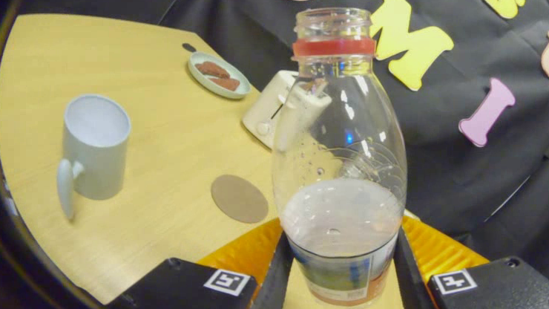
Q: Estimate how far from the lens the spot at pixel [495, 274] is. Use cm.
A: Roughly 5.1 cm
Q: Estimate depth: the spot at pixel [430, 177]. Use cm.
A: Roughly 77.9 cm
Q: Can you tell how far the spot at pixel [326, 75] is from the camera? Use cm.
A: Roughly 8.4 cm
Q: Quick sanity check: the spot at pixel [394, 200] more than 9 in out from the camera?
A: No
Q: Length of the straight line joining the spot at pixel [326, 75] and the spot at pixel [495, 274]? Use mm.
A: Roughly 111 mm
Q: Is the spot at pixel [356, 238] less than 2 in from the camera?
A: No
